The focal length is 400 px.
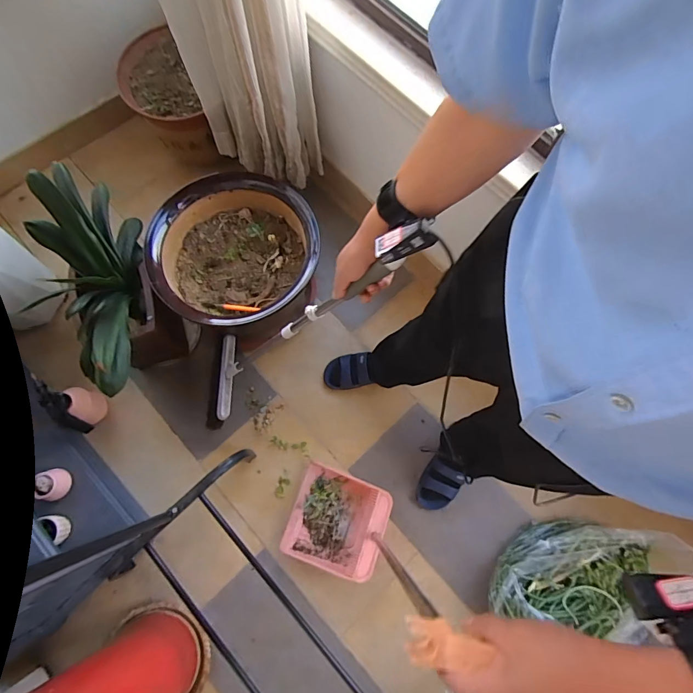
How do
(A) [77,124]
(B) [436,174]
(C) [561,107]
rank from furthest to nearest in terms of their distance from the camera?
(A) [77,124], (B) [436,174], (C) [561,107]

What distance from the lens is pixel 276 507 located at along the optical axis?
3.550 feet

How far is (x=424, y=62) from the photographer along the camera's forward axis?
35.45 inches

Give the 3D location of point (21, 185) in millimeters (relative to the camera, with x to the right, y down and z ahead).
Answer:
(-1060, -524, 1289)

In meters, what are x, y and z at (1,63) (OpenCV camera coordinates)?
(-1.060, -0.868, 1.215)

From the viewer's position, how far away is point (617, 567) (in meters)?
0.99

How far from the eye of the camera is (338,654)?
1007 millimetres

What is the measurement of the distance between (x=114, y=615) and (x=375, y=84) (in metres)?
1.47

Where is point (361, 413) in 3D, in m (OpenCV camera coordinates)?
(0.044, 0.203, 1.195)

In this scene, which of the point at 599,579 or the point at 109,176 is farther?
the point at 109,176

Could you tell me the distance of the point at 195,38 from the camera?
1000 mm

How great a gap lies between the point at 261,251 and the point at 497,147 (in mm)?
852

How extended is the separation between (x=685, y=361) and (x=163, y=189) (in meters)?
1.53

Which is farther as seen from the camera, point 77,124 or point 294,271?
point 77,124

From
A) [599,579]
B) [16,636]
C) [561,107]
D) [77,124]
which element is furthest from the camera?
[77,124]

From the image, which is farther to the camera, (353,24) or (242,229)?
(242,229)

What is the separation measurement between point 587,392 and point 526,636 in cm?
20.5

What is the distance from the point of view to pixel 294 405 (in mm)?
1186

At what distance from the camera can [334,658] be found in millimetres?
1003

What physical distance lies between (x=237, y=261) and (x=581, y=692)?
1.06m

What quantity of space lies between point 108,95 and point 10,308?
2.593 ft

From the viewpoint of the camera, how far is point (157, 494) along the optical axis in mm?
1072

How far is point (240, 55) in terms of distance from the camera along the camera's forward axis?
0.92 metres
